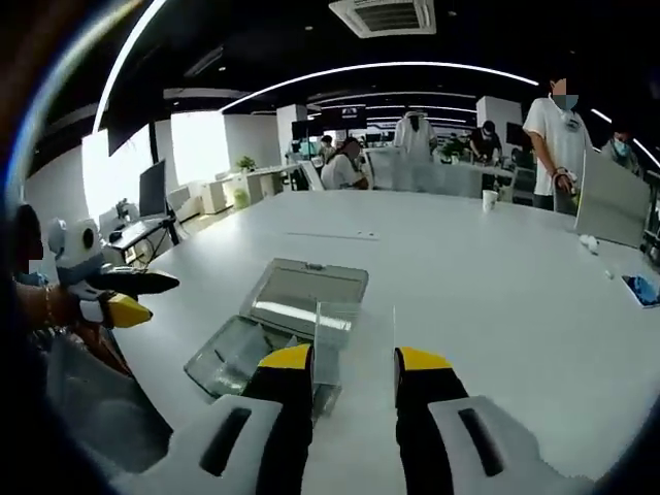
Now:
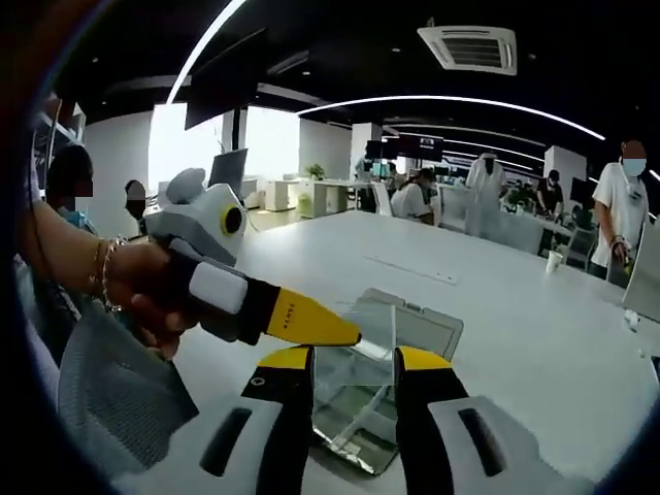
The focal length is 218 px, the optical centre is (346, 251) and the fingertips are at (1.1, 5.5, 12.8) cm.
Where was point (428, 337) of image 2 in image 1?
[333, 293]
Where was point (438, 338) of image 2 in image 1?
[344, 292]
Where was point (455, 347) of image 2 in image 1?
[361, 297]
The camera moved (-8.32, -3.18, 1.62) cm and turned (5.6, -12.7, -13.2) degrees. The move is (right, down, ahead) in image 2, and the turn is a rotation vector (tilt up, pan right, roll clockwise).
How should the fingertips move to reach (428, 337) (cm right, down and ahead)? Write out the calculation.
Match in image 1: (333, 293)
Lens distortion: too large to triangulate
Estimated depth: about 26.6 cm
Right of the camera: about 11.2 cm
Down from the camera: about 11.8 cm
From the fingertips = (right, down, depth) - fingertips = (11.2, 11.8, 26.6) - (1.1, 5.5, 12.8) = (10.1, 6.3, 13.8) cm
Between the fingers? no
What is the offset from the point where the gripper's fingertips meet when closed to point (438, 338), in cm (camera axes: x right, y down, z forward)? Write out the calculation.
Match in image 1: (344, 292)
Lens distortion: too large to triangulate
Estimated depth: about 26.0 cm
Right of the camera: about 12.5 cm
Down from the camera: about 11.9 cm
From the fingertips = (right, down, depth) - fingertips = (12.5, 11.9, 26.0) - (1.1, 5.5, 12.8) = (11.4, 6.4, 13.2) cm
Between the fingers? no
